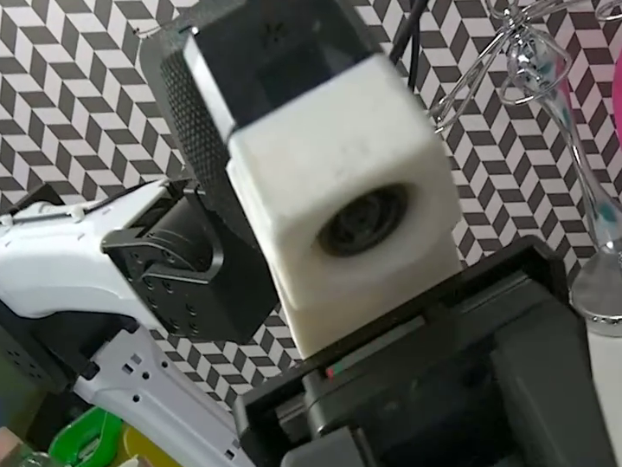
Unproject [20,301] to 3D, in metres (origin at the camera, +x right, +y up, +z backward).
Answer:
(-0.205, -0.047, -0.417)

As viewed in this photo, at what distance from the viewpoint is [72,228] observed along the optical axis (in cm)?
36.1

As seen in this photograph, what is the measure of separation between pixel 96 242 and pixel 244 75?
0.876ft

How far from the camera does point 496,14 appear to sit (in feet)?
1.960

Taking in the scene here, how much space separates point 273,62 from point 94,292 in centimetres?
30.0

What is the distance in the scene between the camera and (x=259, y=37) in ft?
0.331

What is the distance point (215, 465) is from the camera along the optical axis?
1.613 ft

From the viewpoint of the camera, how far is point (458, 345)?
138 mm

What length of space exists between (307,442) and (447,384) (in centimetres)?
3.9

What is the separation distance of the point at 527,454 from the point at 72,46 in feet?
2.039

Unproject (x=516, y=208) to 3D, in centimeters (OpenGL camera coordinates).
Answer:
(24.8, 2.4, -69.2)

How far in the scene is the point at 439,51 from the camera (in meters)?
0.628

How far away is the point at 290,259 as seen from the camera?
0.294 ft

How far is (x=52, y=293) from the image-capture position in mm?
393

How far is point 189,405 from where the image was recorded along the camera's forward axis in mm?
491

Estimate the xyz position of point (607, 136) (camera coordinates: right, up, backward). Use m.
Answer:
(0.333, 0.097, -0.654)

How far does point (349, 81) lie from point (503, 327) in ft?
0.250
